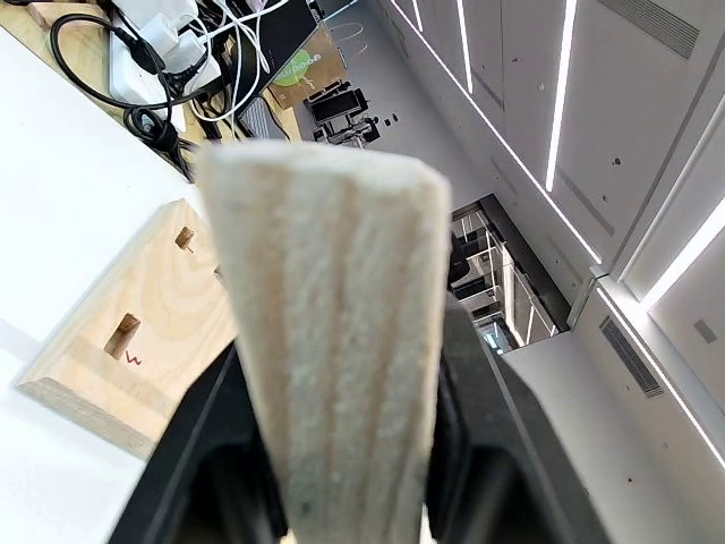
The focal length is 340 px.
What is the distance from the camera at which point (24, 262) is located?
0.699 ft

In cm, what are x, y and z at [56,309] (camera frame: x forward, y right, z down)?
(22.0, -19.6, 1.8)

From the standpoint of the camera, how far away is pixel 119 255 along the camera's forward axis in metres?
0.282

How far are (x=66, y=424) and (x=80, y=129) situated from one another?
0.246m

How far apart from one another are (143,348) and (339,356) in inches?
9.53

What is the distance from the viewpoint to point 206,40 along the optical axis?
1.477 ft

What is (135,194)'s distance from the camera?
0.326 metres

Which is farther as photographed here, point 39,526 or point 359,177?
point 39,526

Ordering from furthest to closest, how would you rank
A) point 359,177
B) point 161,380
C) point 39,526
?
point 161,380
point 39,526
point 359,177

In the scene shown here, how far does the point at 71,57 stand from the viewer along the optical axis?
0.327 metres

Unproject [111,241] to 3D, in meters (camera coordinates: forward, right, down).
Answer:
(0.280, -0.203, -0.033)

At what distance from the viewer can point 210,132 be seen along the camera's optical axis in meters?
0.554

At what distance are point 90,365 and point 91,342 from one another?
0.014 m

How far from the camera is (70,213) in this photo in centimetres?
25.6

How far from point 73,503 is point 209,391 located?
0.671 feet

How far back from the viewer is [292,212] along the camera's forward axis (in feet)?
0.151

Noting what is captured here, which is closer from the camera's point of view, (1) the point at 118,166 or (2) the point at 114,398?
(2) the point at 114,398

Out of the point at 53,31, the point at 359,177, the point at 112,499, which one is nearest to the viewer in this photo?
the point at 359,177

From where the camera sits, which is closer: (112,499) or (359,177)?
(359,177)

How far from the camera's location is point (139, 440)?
21.5 cm

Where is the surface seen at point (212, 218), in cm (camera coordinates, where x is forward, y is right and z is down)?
(4.9, -2.1, -0.9)

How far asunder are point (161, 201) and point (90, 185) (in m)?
0.077

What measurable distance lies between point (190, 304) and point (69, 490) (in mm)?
151
